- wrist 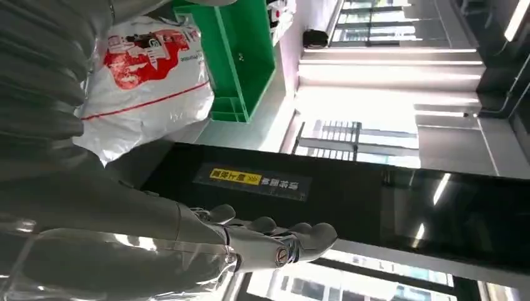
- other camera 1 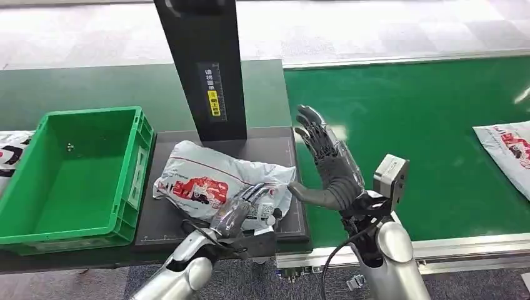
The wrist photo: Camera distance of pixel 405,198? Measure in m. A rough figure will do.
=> Approximately 0.41 m.
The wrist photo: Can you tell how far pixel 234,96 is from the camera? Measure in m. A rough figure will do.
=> Looks like 0.69 m.
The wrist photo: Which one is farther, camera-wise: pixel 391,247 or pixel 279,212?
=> Pixel 279,212 is farther.
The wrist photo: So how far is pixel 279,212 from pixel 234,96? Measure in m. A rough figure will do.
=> Around 0.36 m, point to point.
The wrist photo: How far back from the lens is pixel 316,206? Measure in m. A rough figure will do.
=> About 0.43 m.
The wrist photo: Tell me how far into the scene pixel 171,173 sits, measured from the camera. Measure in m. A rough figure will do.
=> I'd estimate 0.52 m.
